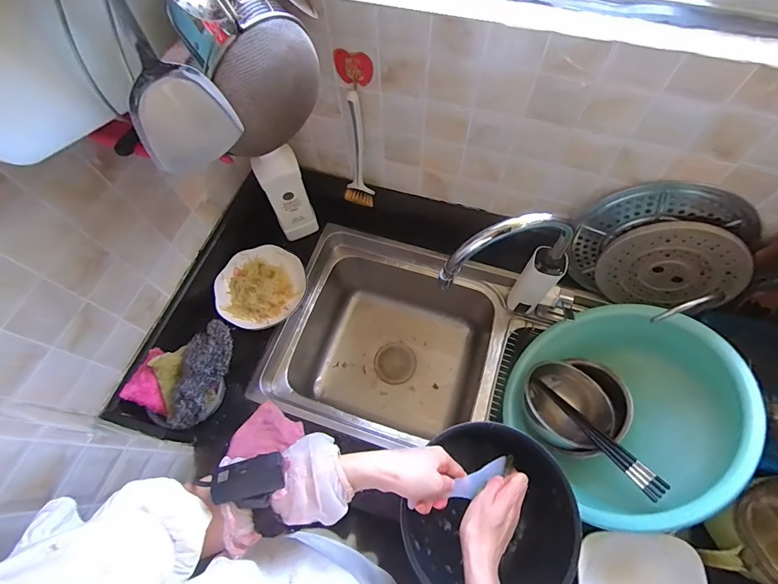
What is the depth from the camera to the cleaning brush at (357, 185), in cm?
71.0
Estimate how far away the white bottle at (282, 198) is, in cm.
78.2
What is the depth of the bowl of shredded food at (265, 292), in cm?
81.2
